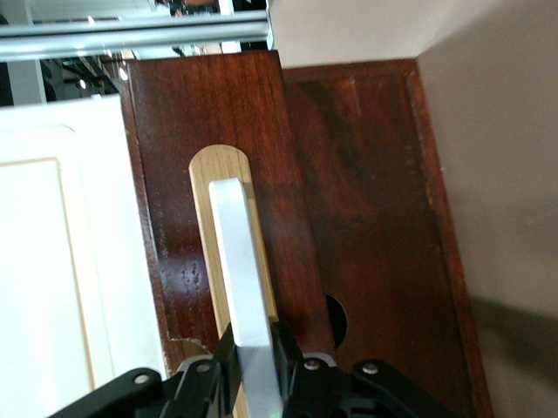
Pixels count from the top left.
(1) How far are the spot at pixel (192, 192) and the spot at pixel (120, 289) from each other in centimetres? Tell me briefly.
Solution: Just about 8.2 cm.
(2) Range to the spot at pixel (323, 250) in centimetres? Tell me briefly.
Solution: 21.4 cm or so.
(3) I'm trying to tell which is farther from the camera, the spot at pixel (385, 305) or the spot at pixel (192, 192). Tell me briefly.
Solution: Farther: the spot at pixel (385, 305)
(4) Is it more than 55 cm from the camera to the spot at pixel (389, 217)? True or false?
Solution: False
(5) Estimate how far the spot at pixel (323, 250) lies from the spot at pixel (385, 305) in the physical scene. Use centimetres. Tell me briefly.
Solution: 5.5 cm
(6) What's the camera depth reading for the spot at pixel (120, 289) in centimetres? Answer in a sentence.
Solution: That's 19.7 cm.
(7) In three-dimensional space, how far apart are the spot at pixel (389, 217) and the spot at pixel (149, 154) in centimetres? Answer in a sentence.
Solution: The distance is about 15.0 cm.
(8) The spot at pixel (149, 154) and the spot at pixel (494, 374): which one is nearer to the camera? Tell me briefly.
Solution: The spot at pixel (149, 154), I think.
